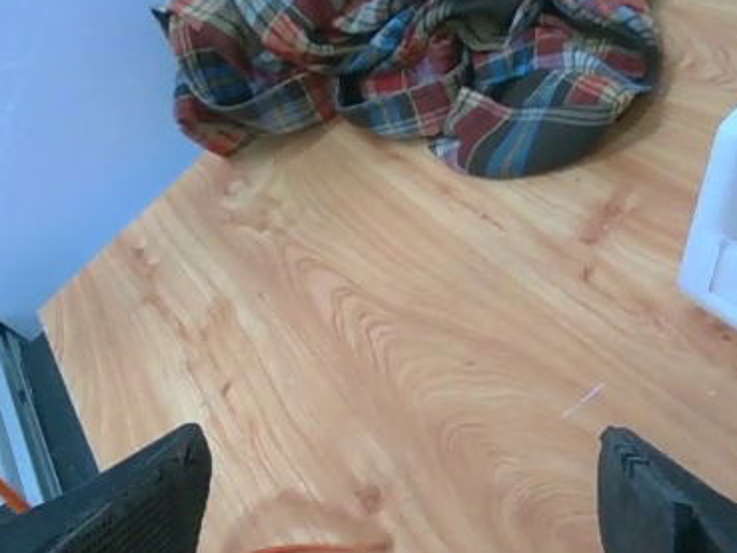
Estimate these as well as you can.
Operator: Give me the depth of the point at (130,178).
A: 0.429 m B: 0.673 m
Robot: B
Operator: What's the 3D distance the point at (154,224) to the point at (268,112)?
A: 0.177 m B: 0.126 m
Robot: B
Operator: Which of the two, the point at (592,206) or the point at (154,224), is further from the camera?
A: the point at (154,224) B: the point at (592,206)
Robot: A
Operator: Given the point at (712,536) and the point at (696,354), return the one closer to the camera.
A: the point at (696,354) B: the point at (712,536)
Robot: B
Operator: What's the camera depth reading for the point at (268,112)?
A: 0.562 m B: 0.341 m
Robot: A
Operator: How far is the point at (592,206) away from the point at (130,178)?
A: 0.391 m B: 0.611 m C: 0.954 m
Robot: A
Operator: In this picture, how far from the camera is the point at (250,78)?
A: 0.550 m B: 3.892 m C: 2.027 m D: 1.056 m
Robot: A
